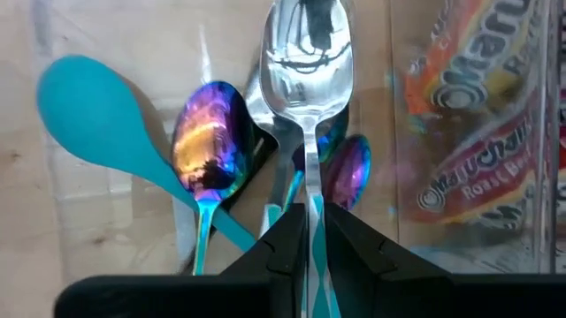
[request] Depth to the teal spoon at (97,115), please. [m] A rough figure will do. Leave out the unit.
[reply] 0.11
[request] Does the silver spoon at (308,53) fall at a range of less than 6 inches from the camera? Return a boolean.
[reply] true
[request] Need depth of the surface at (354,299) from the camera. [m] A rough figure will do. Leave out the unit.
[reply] 0.07
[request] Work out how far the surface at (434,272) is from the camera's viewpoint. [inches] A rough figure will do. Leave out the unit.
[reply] 2
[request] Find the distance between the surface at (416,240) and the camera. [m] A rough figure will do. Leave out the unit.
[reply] 0.16
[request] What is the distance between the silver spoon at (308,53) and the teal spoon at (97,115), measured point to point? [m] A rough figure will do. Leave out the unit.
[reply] 0.09
